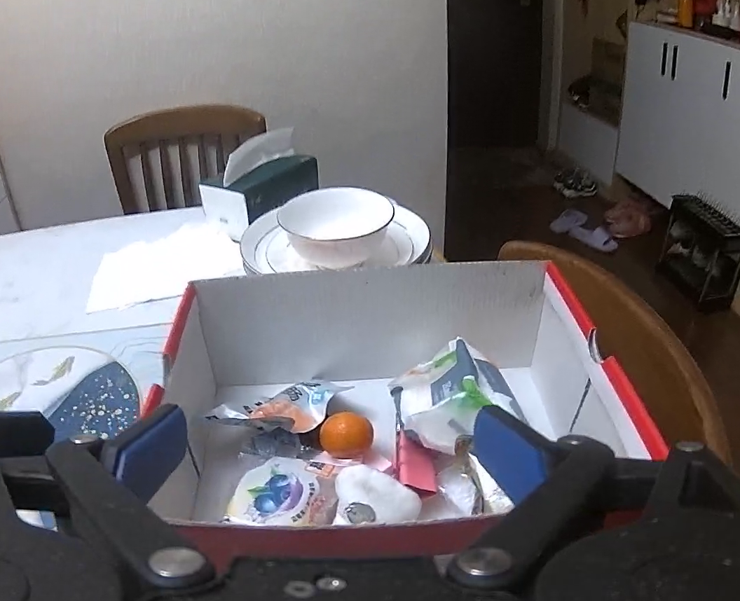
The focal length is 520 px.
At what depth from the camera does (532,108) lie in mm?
2947

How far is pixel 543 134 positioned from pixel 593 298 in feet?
9.254

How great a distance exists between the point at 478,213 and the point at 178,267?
1977 millimetres

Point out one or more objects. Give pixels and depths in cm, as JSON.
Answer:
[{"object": "red box", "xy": [317, 532], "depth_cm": 20.3}, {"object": "blueberry packet", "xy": [275, 492], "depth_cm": 29.0}]

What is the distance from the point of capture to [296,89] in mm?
1254

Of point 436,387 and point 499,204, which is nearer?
point 436,387

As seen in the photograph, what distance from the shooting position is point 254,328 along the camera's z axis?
0.394 m

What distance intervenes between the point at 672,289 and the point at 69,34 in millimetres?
2213

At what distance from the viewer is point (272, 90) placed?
124.3 centimetres

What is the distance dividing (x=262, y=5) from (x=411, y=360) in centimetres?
108.0

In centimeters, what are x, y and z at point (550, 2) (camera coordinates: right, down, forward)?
(107.1, -170.2, 253.5)

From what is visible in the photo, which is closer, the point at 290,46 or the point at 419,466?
the point at 419,466

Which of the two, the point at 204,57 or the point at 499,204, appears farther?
the point at 499,204

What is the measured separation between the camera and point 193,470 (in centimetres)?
33.1

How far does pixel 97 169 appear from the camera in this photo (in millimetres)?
1257

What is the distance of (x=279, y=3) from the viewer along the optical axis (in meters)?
1.125

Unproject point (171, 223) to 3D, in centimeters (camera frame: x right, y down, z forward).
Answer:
(-27.8, -10.8, 69.3)

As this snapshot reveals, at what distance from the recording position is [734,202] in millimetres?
1603
